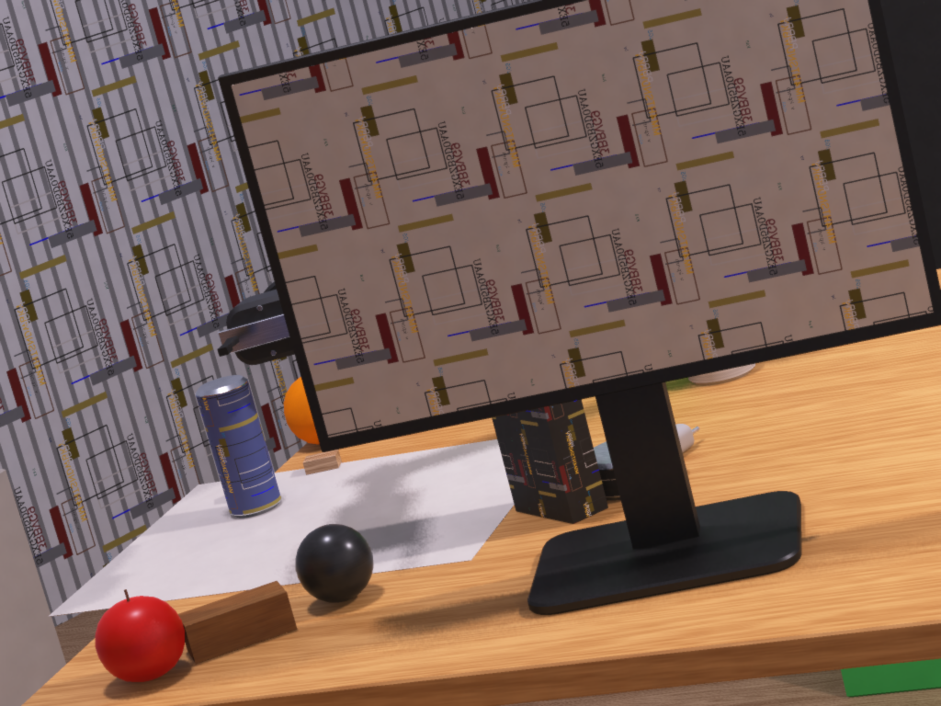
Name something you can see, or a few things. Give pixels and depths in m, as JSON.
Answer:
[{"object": "can", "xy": [238, 446], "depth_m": 2.311}, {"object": "ball", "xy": [334, 563], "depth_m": 1.980}]

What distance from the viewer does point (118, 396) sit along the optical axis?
4.992 m

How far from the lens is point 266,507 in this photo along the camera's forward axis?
2.329 meters

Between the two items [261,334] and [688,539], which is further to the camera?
[261,334]

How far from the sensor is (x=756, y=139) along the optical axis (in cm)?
181.5

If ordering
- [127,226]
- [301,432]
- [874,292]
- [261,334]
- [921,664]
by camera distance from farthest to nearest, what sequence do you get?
1. [127,226]
2. [921,664]
3. [301,432]
4. [261,334]
5. [874,292]

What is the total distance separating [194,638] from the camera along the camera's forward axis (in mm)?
1952

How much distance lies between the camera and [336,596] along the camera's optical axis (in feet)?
6.537

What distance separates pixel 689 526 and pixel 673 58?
382 mm

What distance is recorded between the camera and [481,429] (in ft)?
7.976

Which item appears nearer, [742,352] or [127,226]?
[742,352]

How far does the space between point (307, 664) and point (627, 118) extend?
50.2 cm

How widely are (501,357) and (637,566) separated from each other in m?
0.199

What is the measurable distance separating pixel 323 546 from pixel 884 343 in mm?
681

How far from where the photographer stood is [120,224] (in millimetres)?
5002

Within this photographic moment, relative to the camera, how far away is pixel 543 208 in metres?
1.851

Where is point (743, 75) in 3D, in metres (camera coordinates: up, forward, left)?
(0.211, 1.803, -0.209)

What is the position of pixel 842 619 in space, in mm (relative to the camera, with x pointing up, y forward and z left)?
(-191, 1702, -268)
